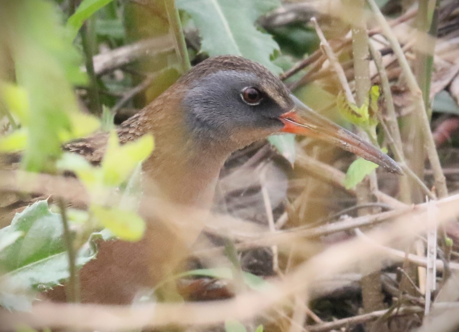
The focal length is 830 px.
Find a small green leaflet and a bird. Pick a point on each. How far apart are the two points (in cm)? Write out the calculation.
Small green leaflet: pixel (358, 172), depth ≈ 24.3 cm
Bird: pixel (196, 160), depth ≈ 25.4 cm
Gap across the image ≈ 4.8 cm
Depth gap = 25.4 − 24.3 = 1.1 cm
Distance = √(gap across the image² + depth gap²) = √(4.8² + 1.1²) = 4.9 cm
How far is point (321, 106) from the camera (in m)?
0.33
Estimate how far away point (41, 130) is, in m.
0.14
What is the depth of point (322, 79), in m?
0.33
